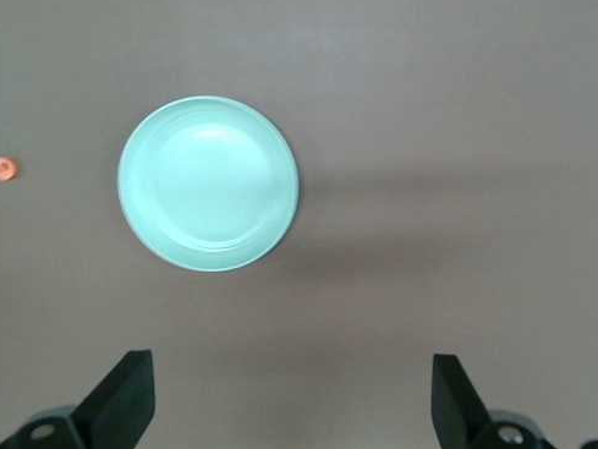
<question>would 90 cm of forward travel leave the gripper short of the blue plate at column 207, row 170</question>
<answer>No.</answer>
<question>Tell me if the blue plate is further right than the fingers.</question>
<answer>No.</answer>
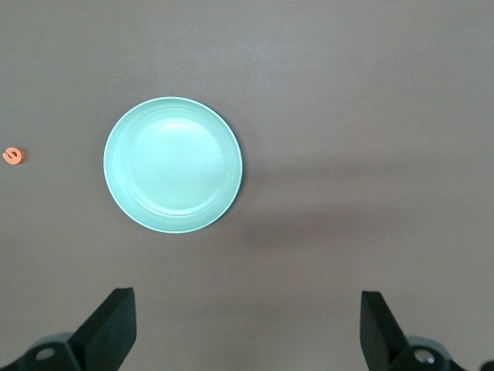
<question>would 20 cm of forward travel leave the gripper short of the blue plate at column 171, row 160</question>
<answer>Yes.</answer>
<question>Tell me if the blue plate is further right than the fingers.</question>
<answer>No.</answer>
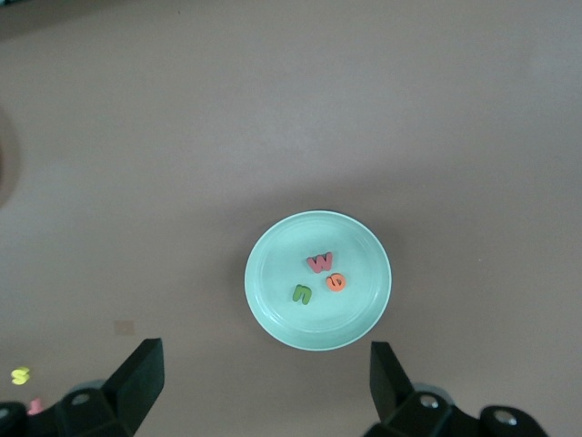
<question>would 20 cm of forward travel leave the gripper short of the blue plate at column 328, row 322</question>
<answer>Yes.</answer>
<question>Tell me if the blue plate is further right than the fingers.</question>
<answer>Yes.</answer>
